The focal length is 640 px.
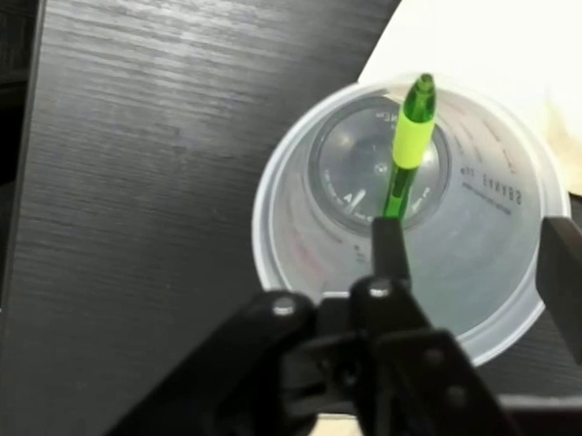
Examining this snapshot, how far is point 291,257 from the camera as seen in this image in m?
0.21

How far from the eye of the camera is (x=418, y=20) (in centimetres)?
26.8

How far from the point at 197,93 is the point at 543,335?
0.20 meters

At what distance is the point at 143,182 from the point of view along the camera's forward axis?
0.966 feet

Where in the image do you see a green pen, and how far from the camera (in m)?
(413, 141), 0.187 m

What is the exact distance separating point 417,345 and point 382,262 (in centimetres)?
4.1

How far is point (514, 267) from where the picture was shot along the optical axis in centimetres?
20.2

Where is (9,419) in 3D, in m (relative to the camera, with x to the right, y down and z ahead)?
(-0.133, 0.096, 0.325)

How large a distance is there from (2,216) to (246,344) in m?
1.22

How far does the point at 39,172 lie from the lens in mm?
296

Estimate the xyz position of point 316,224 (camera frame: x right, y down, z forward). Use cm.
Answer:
(1.0, 0.2, 25.2)

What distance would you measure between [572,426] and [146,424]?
60mm

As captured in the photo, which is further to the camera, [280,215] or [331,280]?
[331,280]

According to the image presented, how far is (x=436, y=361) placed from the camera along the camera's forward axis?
0.10 meters

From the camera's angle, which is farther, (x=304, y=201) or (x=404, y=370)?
(x=304, y=201)

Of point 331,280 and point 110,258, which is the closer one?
point 331,280

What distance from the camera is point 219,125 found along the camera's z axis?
28.7cm

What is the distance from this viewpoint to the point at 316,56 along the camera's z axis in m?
0.28
